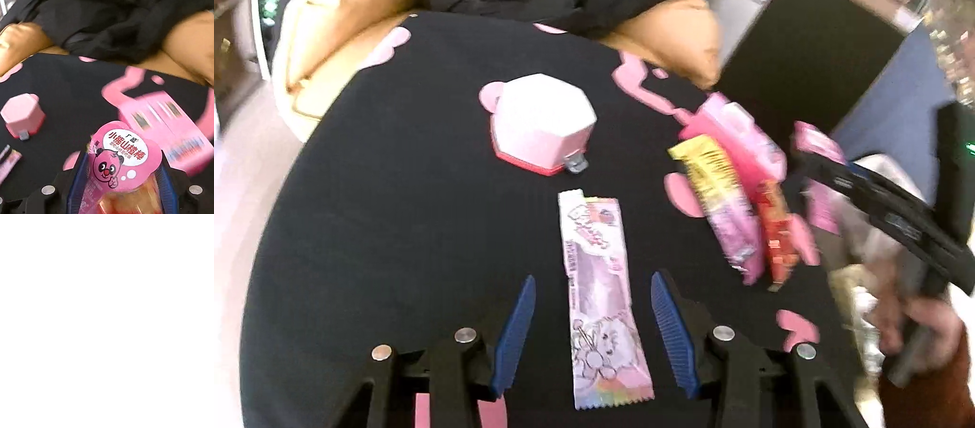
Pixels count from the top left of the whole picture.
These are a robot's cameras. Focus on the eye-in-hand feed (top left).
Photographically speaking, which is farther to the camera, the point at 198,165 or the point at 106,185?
the point at 198,165

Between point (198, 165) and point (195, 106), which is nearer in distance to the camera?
point (198, 165)

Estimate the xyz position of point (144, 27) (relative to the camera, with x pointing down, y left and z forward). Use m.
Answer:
(-0.206, -0.094, 0.432)

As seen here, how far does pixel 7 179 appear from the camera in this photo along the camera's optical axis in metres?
0.202

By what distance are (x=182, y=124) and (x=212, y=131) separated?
0.283 ft

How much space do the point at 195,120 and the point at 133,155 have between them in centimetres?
19.2

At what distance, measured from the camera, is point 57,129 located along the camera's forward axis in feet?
0.858

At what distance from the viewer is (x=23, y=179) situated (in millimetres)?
204

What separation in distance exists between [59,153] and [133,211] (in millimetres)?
129

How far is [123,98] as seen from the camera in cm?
30.2

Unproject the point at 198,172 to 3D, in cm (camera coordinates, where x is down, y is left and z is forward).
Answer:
(8.2, -11.4, 19.7)

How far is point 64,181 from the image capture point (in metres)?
0.084

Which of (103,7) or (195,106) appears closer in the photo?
(195,106)

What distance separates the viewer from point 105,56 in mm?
390

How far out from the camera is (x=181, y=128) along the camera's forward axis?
7.58 inches

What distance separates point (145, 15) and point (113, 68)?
244 millimetres

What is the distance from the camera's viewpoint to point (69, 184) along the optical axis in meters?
0.081
